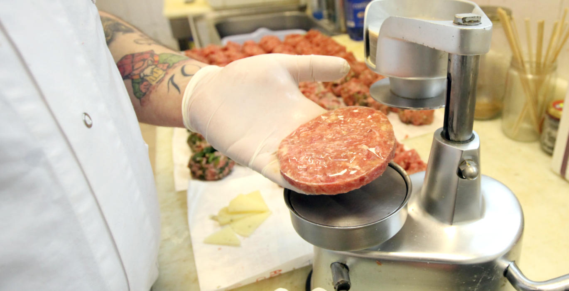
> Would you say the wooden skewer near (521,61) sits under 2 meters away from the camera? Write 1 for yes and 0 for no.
1
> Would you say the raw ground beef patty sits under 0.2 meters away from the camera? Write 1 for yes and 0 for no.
0
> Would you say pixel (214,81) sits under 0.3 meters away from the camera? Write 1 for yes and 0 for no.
0
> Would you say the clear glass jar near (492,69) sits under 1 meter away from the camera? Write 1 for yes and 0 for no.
1
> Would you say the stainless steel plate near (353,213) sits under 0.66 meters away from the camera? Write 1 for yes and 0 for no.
1
